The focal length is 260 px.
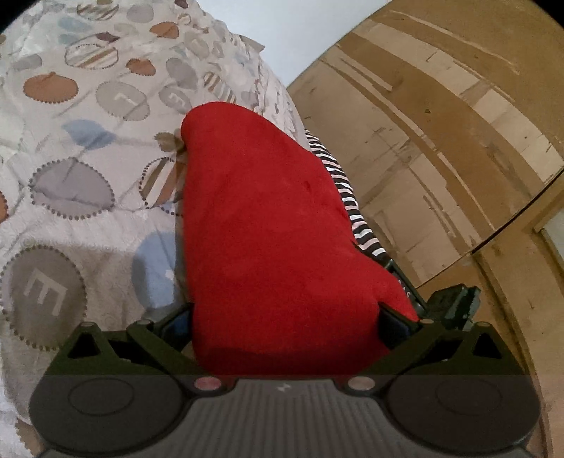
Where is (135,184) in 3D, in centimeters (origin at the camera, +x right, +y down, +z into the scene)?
(-11.6, -4.6, 17.4)

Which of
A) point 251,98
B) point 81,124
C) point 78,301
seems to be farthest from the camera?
point 251,98

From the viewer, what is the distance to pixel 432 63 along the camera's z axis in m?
0.778

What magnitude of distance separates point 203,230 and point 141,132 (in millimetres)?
138

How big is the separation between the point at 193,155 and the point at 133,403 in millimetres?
197

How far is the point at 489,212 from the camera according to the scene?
610 millimetres

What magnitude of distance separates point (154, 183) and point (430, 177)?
2.752ft

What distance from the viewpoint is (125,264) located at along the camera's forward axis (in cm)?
14.0

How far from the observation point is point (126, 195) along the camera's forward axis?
16.4 centimetres

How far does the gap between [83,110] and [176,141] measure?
0.356 feet

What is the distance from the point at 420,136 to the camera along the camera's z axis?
0.802 meters

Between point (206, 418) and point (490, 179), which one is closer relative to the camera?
point (206, 418)

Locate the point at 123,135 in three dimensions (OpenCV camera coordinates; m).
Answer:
(-0.144, -0.097, 0.184)

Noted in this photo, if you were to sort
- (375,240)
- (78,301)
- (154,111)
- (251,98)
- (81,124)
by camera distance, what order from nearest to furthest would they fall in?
(78,301), (81,124), (154,111), (251,98), (375,240)

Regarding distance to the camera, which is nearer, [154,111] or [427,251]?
[154,111]

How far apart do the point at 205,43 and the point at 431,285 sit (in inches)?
34.20

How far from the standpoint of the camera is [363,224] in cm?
61.9

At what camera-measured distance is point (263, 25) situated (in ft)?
3.353

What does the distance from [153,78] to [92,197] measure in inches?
8.71

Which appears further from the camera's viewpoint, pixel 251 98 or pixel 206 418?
pixel 251 98

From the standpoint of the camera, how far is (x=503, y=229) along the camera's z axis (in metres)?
0.573

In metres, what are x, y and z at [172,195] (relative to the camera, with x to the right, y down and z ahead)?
(-0.092, -0.040, 0.198)

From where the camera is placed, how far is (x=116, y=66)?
8.31 inches
